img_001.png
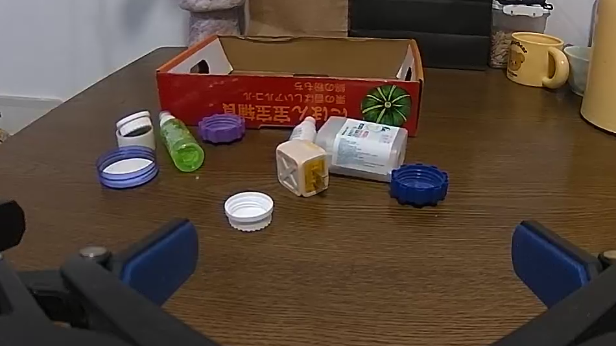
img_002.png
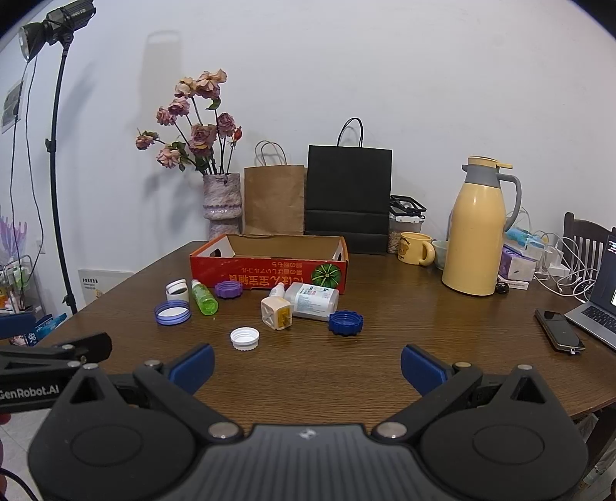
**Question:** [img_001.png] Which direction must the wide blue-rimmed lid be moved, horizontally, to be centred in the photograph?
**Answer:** Right

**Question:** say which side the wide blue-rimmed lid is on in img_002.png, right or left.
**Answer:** Left

